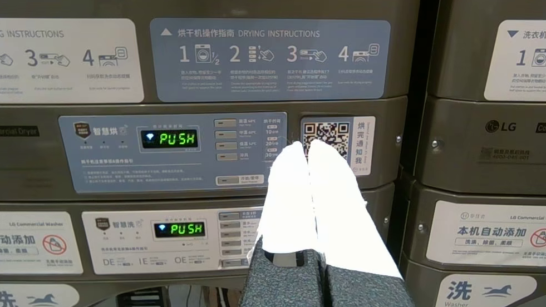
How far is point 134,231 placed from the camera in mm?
506

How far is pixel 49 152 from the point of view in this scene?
1.513 feet

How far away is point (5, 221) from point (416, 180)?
0.59m

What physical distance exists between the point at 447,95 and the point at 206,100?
31.3 centimetres

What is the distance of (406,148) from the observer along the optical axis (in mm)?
554

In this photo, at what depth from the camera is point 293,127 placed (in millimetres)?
473

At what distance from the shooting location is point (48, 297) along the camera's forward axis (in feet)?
1.78

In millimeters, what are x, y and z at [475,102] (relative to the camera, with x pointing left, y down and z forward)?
(-261, -66, 465)

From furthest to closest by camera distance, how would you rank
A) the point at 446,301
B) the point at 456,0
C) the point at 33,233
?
the point at 446,301 > the point at 33,233 > the point at 456,0

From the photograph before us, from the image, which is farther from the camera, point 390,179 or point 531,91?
point 390,179

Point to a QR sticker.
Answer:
(327, 135)

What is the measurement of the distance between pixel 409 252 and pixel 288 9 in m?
0.41

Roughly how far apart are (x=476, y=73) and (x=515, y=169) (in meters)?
0.15

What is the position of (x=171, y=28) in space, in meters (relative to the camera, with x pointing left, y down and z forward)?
(0.115, -0.142, 0.420)

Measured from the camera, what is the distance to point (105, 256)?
518 mm

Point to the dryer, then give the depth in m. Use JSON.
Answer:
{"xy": [3, 149], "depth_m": 0.460}

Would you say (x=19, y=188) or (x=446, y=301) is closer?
(x=19, y=188)

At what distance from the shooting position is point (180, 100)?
44.7cm

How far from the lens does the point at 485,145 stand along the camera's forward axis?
481 mm
